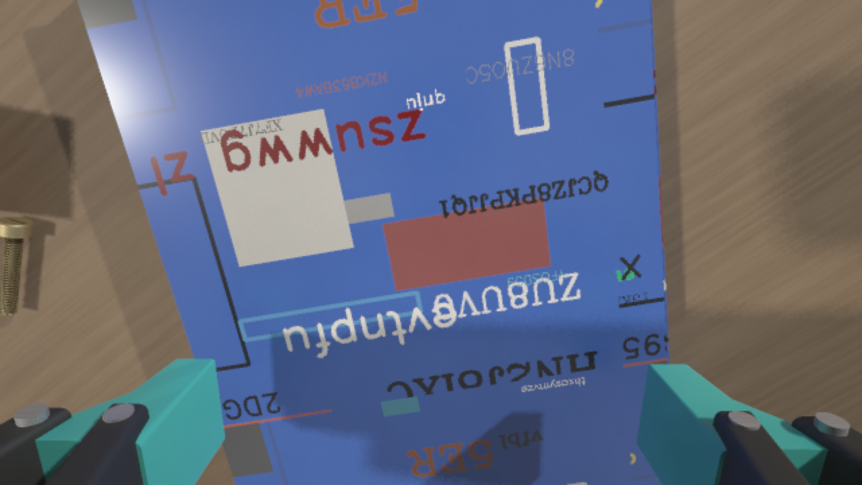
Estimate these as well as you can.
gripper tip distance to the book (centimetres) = 4.2
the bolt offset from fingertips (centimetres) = 11.6 left; 2.5 up; 2.8 forward
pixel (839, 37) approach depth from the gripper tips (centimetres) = 3.6
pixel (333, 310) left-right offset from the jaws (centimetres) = 2.6 left
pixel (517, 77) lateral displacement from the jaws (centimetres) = 2.0 right
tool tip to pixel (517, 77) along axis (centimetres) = 2.0
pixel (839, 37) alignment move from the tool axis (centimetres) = 10.5 right; 8.3 up
